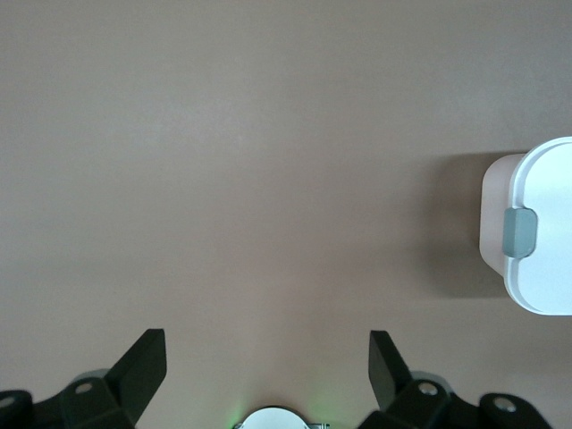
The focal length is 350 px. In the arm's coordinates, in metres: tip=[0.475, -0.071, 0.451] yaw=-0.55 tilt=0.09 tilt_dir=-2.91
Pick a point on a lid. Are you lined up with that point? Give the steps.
Lid: pixel (537, 246)
Where the gripper would land: (299, 215)
Gap right in the image: about 0.315 m
Gap up in the image: about -0.023 m
Image right, in the arm's axes = (cos(yaw), sin(yaw)) = (cos(-0.55), sin(-0.55)) = (0.853, -0.523)
Image up, in the arm's axes = (-sin(yaw), cos(yaw)) = (0.523, 0.853)
Move = gap right * image right + gap up * image up = 0.315 * (0.853, -0.523) + (-0.023) * (0.523, 0.853) = (0.257, -0.184) m
Goal = tip + move = (0.475, -0.071) + (0.257, -0.184) = (0.732, -0.255) m
Distance to move = sqrt(0.257^2 + (-0.184)^2) = 0.316 m
Lined up (within 0.02 m)? 0.316 >= 0.02, so no
